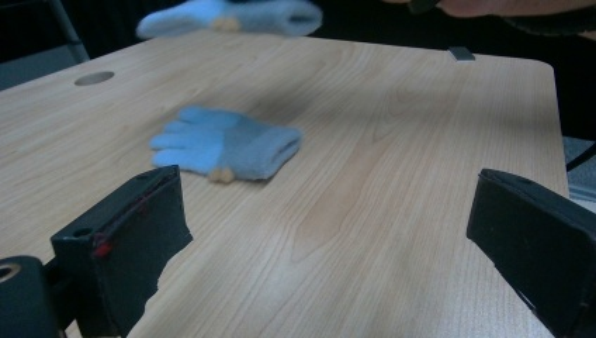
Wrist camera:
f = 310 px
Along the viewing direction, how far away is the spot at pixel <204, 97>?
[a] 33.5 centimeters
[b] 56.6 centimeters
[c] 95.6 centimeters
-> a
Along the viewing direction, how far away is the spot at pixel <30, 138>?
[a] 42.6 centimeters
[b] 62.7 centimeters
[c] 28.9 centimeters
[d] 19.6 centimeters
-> c
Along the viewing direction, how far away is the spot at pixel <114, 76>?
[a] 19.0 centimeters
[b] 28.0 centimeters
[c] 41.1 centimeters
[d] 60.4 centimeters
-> c
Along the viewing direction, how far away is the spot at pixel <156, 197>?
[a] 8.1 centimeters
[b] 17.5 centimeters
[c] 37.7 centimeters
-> a
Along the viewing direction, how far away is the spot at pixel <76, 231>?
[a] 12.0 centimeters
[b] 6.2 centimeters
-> b
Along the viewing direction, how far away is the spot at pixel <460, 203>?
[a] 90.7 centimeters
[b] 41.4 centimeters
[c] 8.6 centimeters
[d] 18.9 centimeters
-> d
